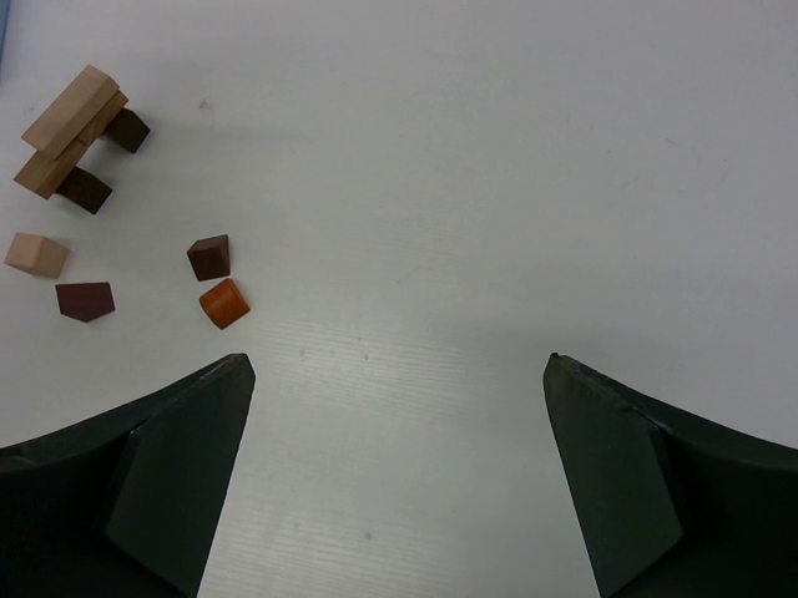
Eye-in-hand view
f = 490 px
Sideways distance, fingertips to the light tan wooden block near 59,125 in cm? No need to be exact. Left: 29 cm
What's the spacing between the jaw tips and the reddish-brown block near 208,254 in cm? No need to be exact. 31 cm
